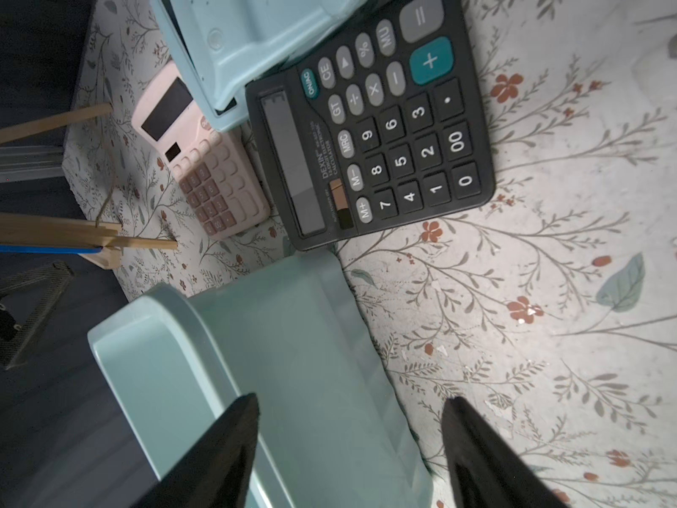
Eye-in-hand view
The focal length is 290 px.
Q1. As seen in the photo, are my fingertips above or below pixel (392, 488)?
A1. Above.

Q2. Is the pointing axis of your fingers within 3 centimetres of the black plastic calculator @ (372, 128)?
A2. No.

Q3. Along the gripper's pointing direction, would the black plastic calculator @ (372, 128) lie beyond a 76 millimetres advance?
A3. Yes.

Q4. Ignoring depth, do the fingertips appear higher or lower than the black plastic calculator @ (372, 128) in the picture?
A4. Lower.

